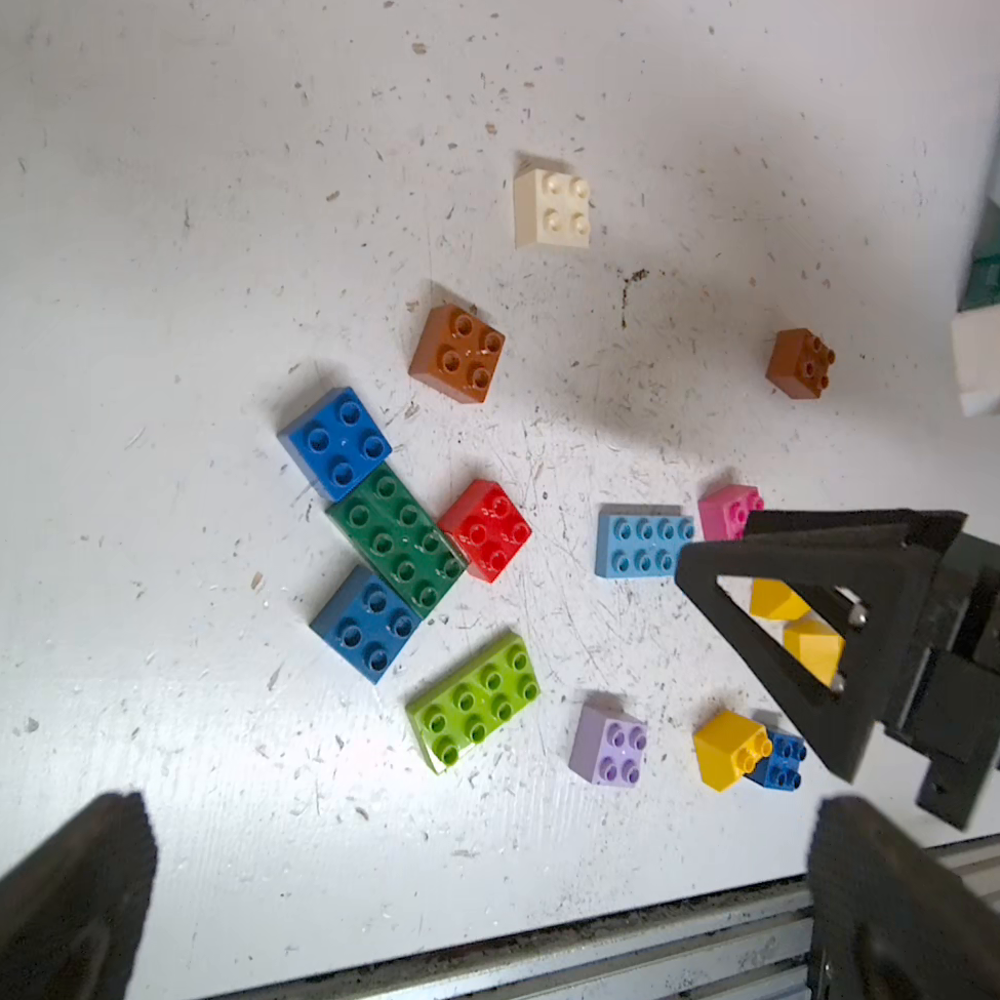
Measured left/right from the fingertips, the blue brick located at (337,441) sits 0.057 metres to the left.
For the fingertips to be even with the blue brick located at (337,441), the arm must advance 0.180 metres.
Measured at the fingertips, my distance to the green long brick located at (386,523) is 0.202 metres.
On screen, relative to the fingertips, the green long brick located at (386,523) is higher.
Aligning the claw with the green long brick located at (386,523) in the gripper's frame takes 0.040 metres to the left and 0.072 metres down.
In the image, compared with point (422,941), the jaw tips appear higher.
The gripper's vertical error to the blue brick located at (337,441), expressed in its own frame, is 0.034 metres down.
